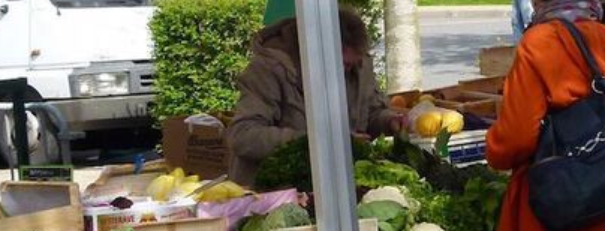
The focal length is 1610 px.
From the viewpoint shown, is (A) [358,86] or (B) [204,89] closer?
(A) [358,86]

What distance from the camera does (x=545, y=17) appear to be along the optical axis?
4350 mm

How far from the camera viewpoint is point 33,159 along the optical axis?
10.7 meters

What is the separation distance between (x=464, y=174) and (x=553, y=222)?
4.21 ft

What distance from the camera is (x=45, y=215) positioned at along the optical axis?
4.84 m

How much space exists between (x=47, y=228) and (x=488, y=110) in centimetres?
340

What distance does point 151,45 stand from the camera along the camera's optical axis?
42.7 ft

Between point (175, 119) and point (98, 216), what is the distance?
2336 mm

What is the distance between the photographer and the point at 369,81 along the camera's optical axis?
6876mm

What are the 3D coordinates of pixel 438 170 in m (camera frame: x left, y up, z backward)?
(-0.47, -0.19, -5.65)

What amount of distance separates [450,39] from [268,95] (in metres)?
18.5

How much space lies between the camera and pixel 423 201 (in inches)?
199

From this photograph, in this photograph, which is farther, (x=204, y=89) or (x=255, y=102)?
(x=204, y=89)

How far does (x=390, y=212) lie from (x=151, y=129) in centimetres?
894

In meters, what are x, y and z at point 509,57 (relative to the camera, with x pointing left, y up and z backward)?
(-1.17, 0.32, -9.06)

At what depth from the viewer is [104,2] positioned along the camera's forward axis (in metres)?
12.7

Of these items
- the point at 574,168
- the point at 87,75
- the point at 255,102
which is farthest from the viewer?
the point at 87,75

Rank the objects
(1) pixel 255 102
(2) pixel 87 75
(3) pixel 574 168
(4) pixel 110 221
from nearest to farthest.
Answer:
1. (3) pixel 574 168
2. (4) pixel 110 221
3. (1) pixel 255 102
4. (2) pixel 87 75

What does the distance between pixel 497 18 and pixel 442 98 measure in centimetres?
1993

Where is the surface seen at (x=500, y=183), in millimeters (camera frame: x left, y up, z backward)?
(-636, -219, -5159)

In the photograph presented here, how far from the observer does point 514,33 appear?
71.5 feet

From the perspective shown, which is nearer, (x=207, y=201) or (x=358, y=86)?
(x=207, y=201)

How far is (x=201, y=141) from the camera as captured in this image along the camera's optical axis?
282 inches
